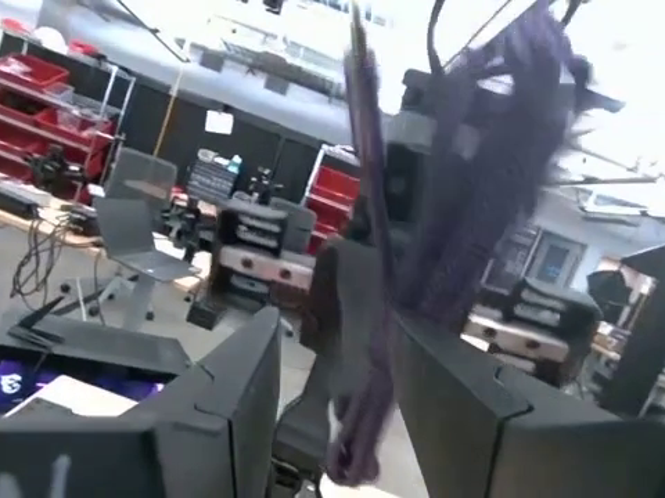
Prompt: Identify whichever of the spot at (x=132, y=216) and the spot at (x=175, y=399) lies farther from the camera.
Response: spot at (x=132, y=216)

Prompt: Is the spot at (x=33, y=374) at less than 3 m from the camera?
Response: Yes

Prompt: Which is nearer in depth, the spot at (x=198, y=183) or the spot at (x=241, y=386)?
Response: spot at (x=241, y=386)

